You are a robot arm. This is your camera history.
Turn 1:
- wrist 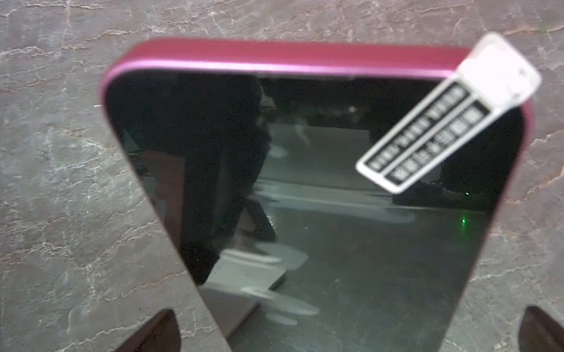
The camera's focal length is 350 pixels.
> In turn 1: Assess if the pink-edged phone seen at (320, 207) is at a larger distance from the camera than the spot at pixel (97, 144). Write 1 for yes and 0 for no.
0
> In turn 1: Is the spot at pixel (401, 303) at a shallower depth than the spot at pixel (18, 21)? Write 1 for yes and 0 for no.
1
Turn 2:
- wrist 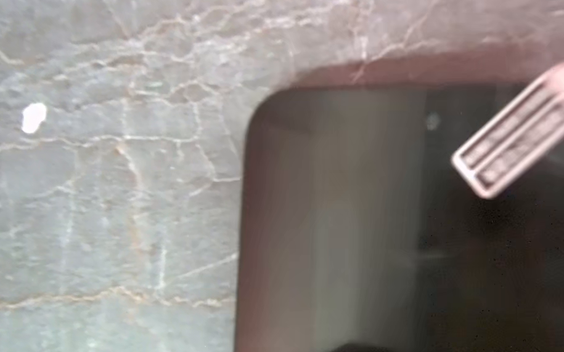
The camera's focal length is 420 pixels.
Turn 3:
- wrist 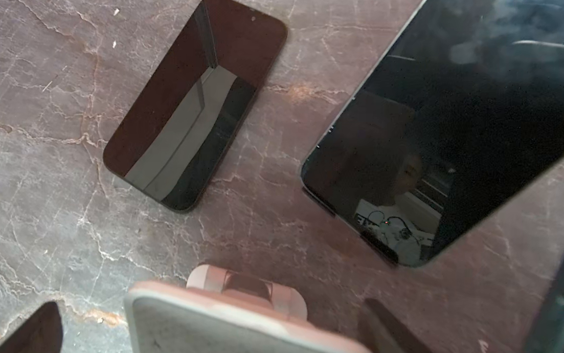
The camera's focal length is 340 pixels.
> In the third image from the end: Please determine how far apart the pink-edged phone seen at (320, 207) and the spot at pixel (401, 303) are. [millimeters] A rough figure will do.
I get 42 mm.
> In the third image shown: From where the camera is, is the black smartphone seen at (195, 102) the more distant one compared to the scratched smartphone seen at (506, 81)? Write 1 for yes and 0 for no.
1
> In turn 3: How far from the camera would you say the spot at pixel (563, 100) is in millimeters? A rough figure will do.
I'd say 143 mm.
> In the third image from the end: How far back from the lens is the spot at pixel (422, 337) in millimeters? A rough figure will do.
The spot at pixel (422, 337) sits about 104 mm away.
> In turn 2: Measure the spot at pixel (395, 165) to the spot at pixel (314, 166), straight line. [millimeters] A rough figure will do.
approx 18 mm
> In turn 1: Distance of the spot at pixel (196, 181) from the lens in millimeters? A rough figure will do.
It's about 72 mm away.
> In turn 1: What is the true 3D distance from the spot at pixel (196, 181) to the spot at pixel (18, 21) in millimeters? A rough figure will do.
I get 329 mm.
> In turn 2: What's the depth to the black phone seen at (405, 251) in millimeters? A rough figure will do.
About 83 mm from the camera.
